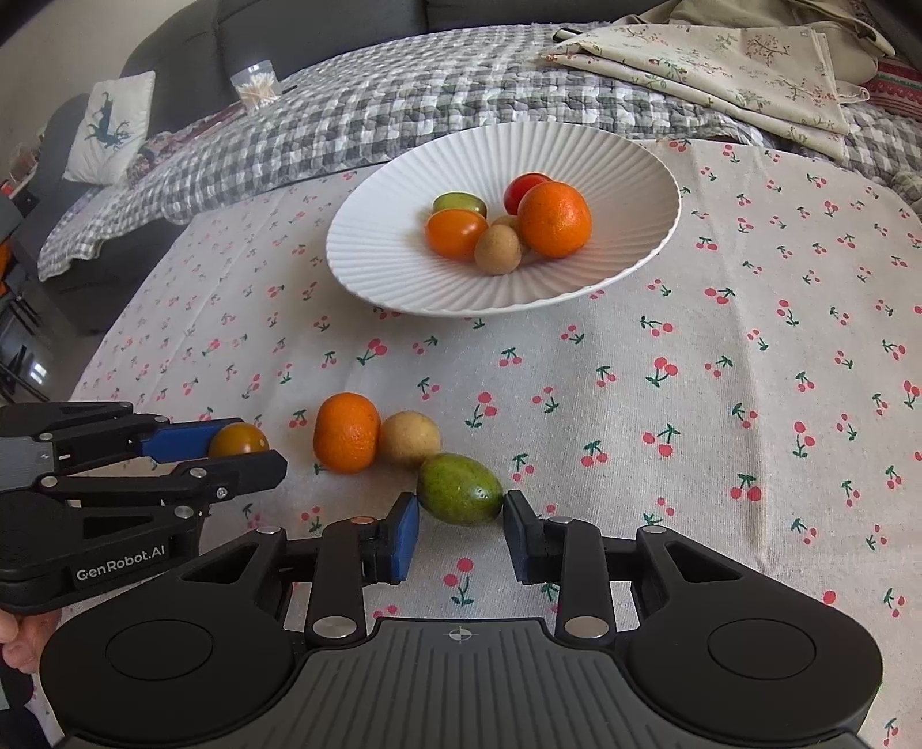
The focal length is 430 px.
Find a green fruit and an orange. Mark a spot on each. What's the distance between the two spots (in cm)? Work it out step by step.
Green fruit: pixel (459, 490), depth ≈ 13.2 cm
Orange: pixel (347, 427), depth ≈ 17.6 cm
Offset in the image plane ≈ 5.0 cm
Depth offset = 17.6 - 13.2 = 4.4 cm
Straight-line distance = √(offset in the image plane² + depth offset²) = √(5.0² + 4.4²) = 6.7 cm
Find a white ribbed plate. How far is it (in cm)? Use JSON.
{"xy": [379, 256], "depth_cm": 24.2}
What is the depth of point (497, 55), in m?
0.376
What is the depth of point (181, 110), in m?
0.822
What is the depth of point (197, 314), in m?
0.322
